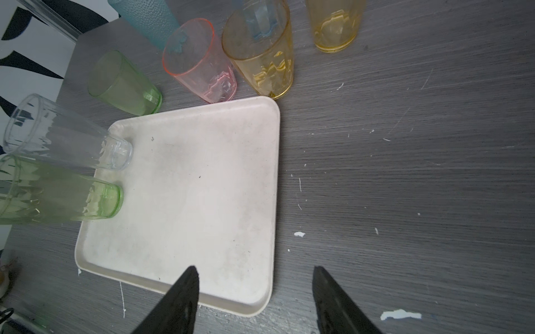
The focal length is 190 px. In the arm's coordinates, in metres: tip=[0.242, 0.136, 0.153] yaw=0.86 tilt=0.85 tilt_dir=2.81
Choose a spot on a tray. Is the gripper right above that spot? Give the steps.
Tray: at (197, 180)
Spot straight below the gripper: (308, 251)
Error right in the image ~ -0.162 m
Error up in the image ~ 0.092 m
Image right, in the arm's axes = (cos(yaw), sin(yaw)) = (cos(0.86), sin(0.86)) = (0.652, 0.758)
Image up, in the arm's axes = (-sin(yaw), cos(yaw)) = (-0.758, 0.652)
Move = error right * image right + error up * image up = -0.162 * (0.652, 0.758) + 0.092 * (-0.758, 0.652) = (-0.175, -0.063) m
New position = tip + move = (0.242, 0.136) + (-0.175, -0.063) = (0.067, 0.073) m
Distance to move = sqrt((-0.175)**2 + (-0.063)**2) = 0.186 m
Lined up (within 0.02 m)? 0.186 >= 0.02, so no
